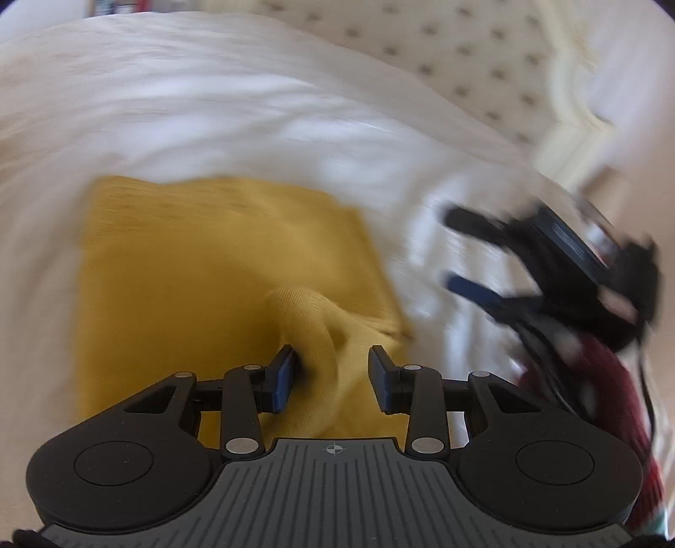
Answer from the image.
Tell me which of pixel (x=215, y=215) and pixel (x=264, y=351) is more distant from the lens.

Pixel (x=215, y=215)

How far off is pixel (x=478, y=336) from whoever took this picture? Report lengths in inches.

11.0 inches

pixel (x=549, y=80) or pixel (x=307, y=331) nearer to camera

Pixel (x=307, y=331)

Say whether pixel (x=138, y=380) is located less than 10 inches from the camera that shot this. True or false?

True

